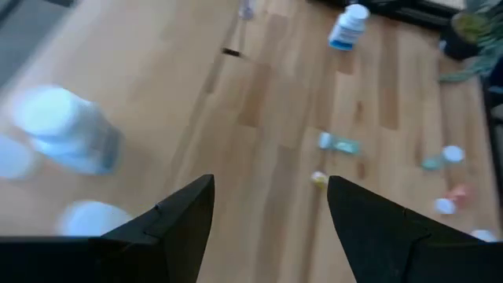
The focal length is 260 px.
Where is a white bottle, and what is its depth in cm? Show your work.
Location: (348, 28)
Opposite edges: (337, 21), (362, 33)
Size in the image = sqrt((362 - 337)**2 + (33 - 21)**2) = 28 px
True size ~ 5.4 cm
Distance from the camera = focal length * true size / size in the image = 260 * 5.4 / 28 = 50.1 cm
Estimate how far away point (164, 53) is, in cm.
30.9
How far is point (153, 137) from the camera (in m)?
0.27
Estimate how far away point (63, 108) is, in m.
0.18
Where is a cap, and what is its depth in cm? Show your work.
Location: (453, 153)
Opposite edges: (442, 154), (464, 154)
Size in the image = 464 - 442 = 22 px
True size ~ 3.3 cm
Distance from the camera = focal length * true size / size in the image = 260 * 3.3 / 22 = 39.0 cm
